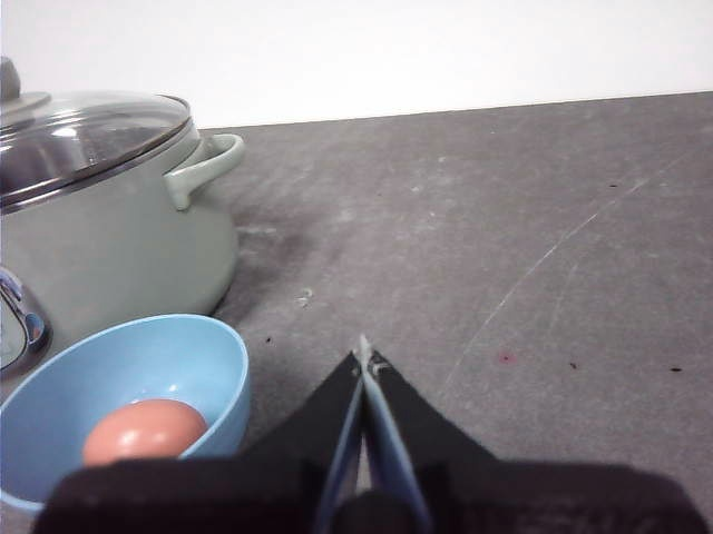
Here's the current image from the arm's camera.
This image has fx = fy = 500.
Which is further off, the brown egg at (146, 431) or the steamer at (111, 245)?
steamer
I want to know how far the point at (657, 326) is from the camera. Answer in cm. Number only.
30.7
Depth check: is the plate at (66, 406) in front of the point at (283, 312) from the camera's point of view? (Y/N)
Y
Out of the point at (694, 399) and the point at (382, 156), which is closer in?
point at (694, 399)
